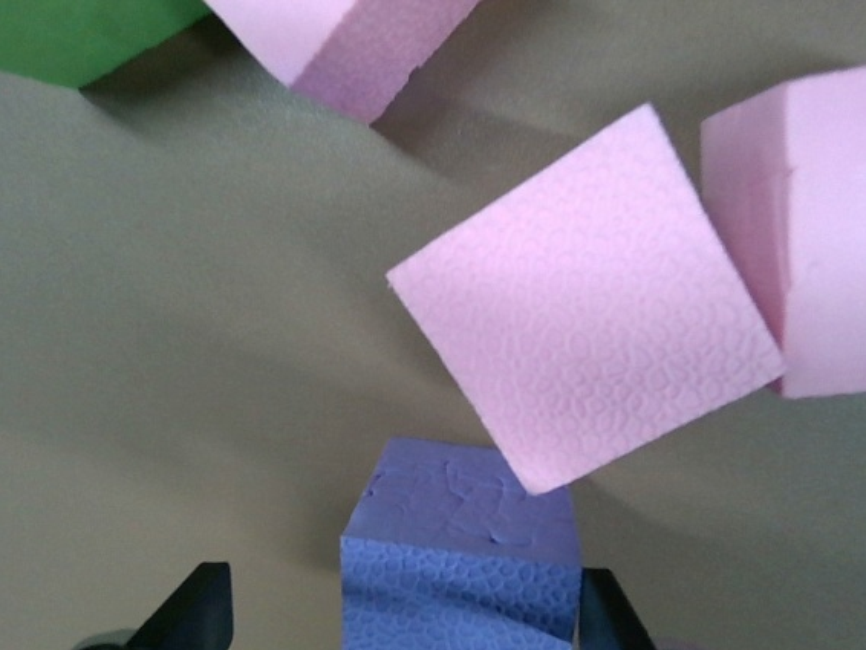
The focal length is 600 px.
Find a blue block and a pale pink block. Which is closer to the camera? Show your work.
Blue block: at (461, 565), depth ≈ 14.2 cm
Pale pink block: at (586, 309), depth ≈ 11.9 cm
Compare the depths: 11.9 < 14.2
Closer: pale pink block
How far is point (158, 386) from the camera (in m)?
0.21
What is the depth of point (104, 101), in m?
0.19
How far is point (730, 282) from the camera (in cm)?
11.4
